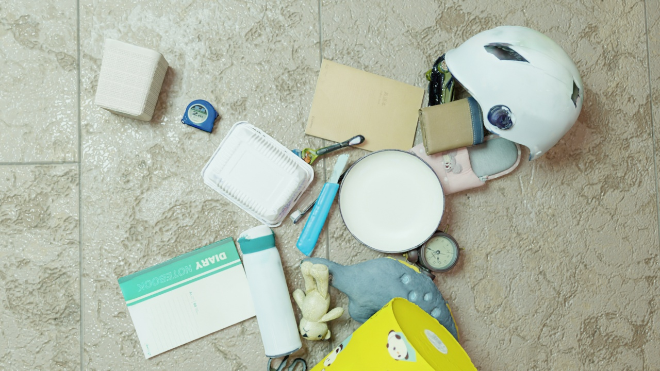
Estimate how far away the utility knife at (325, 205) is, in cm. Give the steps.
Opposite edges: (346, 153), (301, 252)
Physical size parallel to the image plane ≈ 20.0 cm
Size in the image = √((346 - 301)² + (252 - 153)²) = 109 px
Focal length ≈ 470 px
Distance from the camera = focal length × physical size / size in the image = 470 × 20.0 / 109 = 86.2 cm
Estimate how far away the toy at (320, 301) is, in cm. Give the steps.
Opposite edges: (310, 261), (324, 340)
Physical size parallel to the image plane ≈ 14.1 cm
Size in the image = √((324 - 310)² + (340 - 261)²) = 80 px
Distance from the camera = focal length × physical size / size in the image = 470 × 14.1 / 80 = 82.8 cm
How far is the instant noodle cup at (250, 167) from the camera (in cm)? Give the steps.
Opposite edges: (218, 146), (297, 201)
Physical size parallel to the image plane ≈ 17.0 cm
Size in the image = √((297 - 218)² + (201 - 146)²) = 96 px
Distance from the camera = focal length × physical size / size in the image = 470 × 17.0 / 96 = 83.2 cm
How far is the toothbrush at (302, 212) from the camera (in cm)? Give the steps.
Opposite edges: (291, 220), (347, 169)
Physical size parallel to the image plane ≈ 14.3 cm
Size in the image = √((347 - 291)² + (220 - 169)²) = 76 px
Distance from the camera = focal length × physical size / size in the image = 470 × 14.3 / 76 = 88.4 cm
